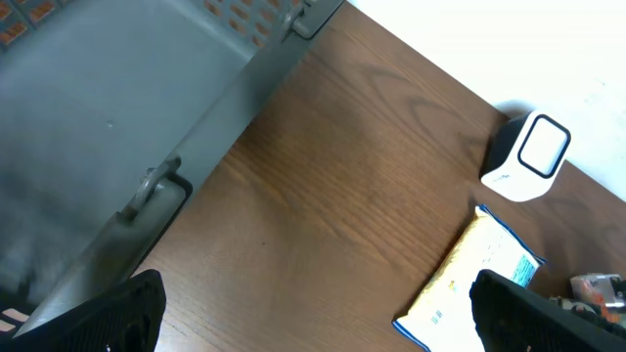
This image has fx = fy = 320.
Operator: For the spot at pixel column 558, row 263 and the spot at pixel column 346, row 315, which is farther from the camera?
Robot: The spot at pixel column 558, row 263.
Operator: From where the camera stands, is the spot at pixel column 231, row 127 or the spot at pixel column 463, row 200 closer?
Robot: The spot at pixel column 231, row 127.
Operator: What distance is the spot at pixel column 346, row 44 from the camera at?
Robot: 19.7 inches.
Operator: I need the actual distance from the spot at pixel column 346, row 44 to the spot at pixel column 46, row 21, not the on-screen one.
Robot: 14.9 inches.
